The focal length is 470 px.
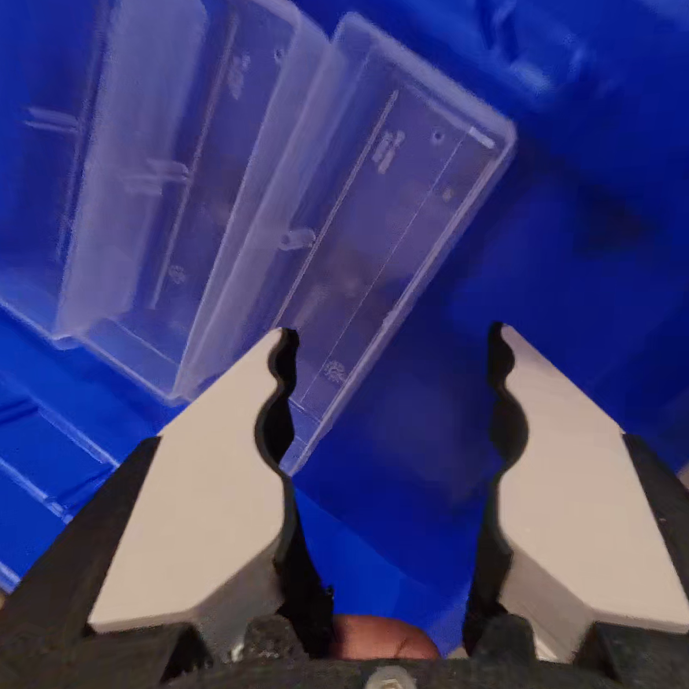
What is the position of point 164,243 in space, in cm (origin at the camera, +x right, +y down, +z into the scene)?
(-7.9, -4.3, 22.2)

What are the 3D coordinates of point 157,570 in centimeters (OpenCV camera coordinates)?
(-2.7, 3.3, 6.8)

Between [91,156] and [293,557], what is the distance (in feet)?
0.537

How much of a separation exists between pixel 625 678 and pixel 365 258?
0.160m

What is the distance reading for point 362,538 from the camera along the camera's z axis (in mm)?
225

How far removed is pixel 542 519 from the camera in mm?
70

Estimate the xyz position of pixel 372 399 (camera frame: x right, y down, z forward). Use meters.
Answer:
(0.013, 0.026, 0.203)

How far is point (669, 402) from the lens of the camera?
114mm

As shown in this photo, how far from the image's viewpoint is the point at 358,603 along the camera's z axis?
0.195 metres

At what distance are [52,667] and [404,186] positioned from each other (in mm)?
164

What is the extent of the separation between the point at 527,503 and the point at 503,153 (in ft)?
0.367

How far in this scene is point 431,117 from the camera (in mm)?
167

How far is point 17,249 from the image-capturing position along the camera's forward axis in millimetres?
234

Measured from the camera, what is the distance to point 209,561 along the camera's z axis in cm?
6.8

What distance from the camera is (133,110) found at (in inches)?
7.19

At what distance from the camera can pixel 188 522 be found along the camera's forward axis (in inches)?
2.96
